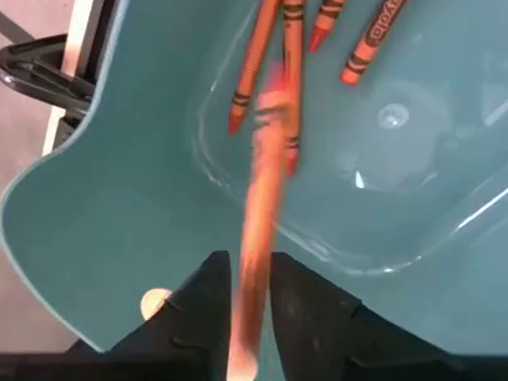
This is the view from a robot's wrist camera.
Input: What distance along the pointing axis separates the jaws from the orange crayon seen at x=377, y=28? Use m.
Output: Still 0.084m.
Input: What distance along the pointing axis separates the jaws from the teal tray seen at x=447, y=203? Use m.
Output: Still 0.084m.
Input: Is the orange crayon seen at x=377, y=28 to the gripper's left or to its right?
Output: Right, I think.
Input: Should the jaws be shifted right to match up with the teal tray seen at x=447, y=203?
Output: Yes
